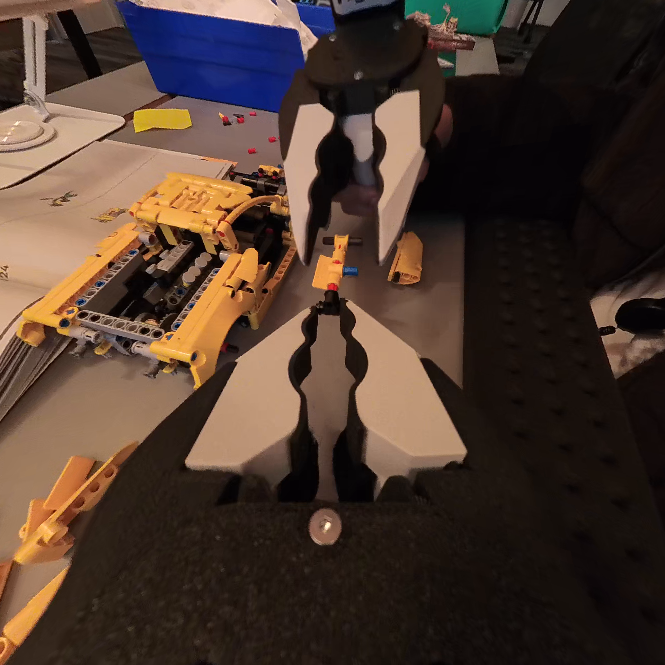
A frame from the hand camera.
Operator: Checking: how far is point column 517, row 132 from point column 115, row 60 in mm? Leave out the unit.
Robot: 3770
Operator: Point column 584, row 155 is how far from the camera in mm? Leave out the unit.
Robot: 250
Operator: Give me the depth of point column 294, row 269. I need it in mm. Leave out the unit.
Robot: 258
